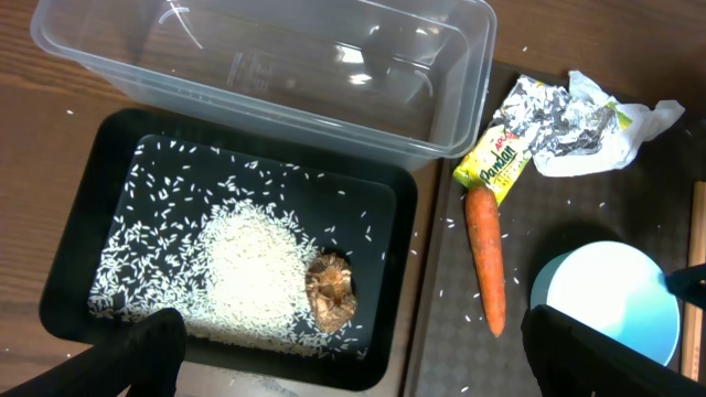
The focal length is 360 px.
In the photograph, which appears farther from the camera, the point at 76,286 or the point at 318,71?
the point at 318,71

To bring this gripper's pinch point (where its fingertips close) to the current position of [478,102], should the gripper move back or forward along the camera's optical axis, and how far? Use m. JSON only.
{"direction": "forward", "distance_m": 0.168}

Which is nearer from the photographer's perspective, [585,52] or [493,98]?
[493,98]

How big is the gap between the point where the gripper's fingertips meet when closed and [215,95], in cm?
20.8

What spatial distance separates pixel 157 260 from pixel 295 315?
0.430 ft

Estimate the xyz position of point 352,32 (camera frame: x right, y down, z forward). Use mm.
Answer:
(-3, -160, 343)

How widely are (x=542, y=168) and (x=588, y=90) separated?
0.302 feet

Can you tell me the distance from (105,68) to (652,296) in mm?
477

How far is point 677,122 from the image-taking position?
1.257 ft

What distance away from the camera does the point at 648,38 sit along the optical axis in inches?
15.85

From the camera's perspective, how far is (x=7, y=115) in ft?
1.066

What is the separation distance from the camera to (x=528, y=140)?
342mm

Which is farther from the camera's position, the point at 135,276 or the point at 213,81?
the point at 213,81

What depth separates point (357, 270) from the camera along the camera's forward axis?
32.8 cm

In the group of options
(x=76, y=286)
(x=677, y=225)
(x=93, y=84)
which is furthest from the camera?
(x=677, y=225)

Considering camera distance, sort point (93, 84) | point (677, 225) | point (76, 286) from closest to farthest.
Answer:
point (76, 286) < point (93, 84) < point (677, 225)

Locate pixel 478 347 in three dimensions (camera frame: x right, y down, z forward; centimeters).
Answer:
(11.3, 13.7, 32.8)

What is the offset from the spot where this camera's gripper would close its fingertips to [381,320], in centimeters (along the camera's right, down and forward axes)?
(2.3, 7.3, 21.9)

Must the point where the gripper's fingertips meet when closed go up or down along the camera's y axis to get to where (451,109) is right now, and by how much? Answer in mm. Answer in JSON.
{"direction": "up", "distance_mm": 110}

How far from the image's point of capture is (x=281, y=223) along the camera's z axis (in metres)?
0.329

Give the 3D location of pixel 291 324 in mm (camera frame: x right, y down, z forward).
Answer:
(-56, 111, 316)

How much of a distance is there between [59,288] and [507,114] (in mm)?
412

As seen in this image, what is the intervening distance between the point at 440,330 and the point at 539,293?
0.318 feet

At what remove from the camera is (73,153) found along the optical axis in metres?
0.325

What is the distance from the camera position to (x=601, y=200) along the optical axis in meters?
0.362

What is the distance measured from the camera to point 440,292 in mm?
332

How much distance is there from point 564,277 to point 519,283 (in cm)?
4.1
